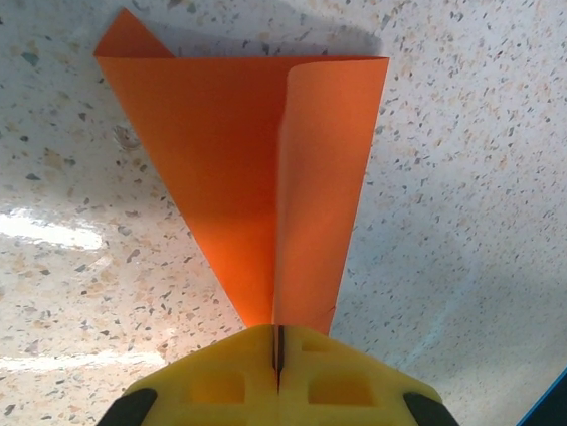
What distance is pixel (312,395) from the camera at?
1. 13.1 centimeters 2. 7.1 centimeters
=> 2. 7.1 centimeters
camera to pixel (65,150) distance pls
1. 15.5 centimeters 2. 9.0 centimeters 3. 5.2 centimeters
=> 2. 9.0 centimeters
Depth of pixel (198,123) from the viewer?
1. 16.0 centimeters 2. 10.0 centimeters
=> 2. 10.0 centimeters
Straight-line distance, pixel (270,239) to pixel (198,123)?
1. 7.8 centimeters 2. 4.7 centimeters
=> 2. 4.7 centimeters
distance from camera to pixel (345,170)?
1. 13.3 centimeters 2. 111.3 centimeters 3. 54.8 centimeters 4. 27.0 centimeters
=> 1. 13.3 centimeters
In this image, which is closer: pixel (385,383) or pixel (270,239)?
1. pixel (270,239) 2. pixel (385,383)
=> 2. pixel (385,383)
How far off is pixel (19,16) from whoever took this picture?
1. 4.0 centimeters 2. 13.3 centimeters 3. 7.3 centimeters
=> 3. 7.3 centimeters
